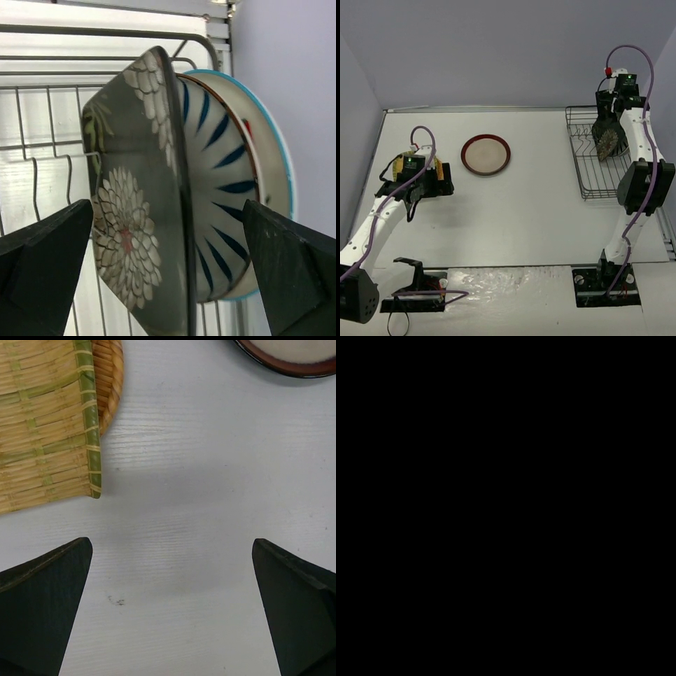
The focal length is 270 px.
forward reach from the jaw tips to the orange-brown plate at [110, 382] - 133 mm.
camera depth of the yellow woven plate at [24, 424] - 195 mm.
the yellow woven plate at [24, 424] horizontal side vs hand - Left.
